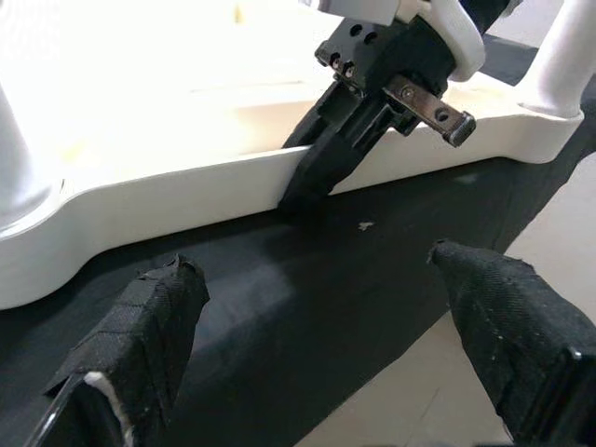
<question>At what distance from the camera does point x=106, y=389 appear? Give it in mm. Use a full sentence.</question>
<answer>Seen from the camera, point x=106, y=389 lies at a depth of 61 millimetres.</answer>
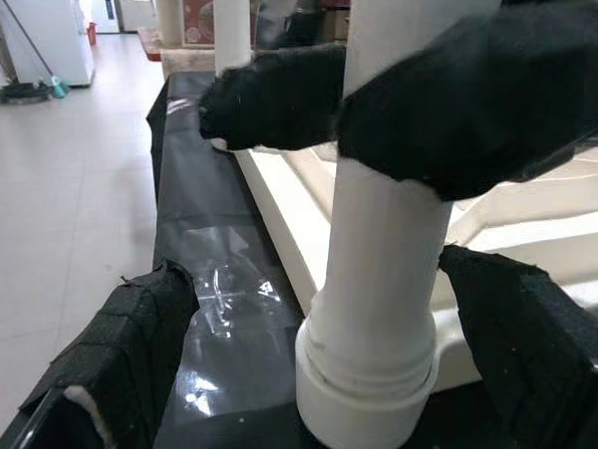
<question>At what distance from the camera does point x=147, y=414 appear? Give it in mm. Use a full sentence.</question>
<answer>Seen from the camera, point x=147, y=414 lies at a depth of 74 millimetres.</answer>
